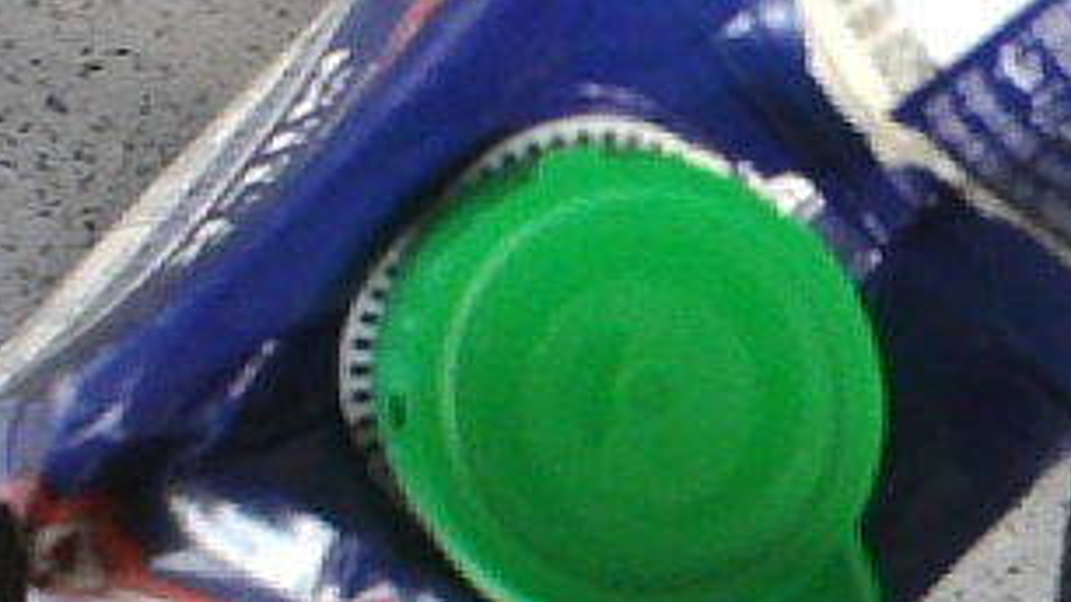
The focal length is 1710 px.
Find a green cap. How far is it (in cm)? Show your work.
Location: (631, 379)
Edges: (439, 538), (864, 325)
Size in the image = sqrt((864 - 439)^2 + (538 - 325)^2) = 475 px
Real size: about 3.2 cm
Distance = focal length * real size / size in the image = 1710 * 3.2 / 475 = 11.5 cm
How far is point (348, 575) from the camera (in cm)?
11.4
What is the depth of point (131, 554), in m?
0.117
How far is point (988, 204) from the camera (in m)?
0.128
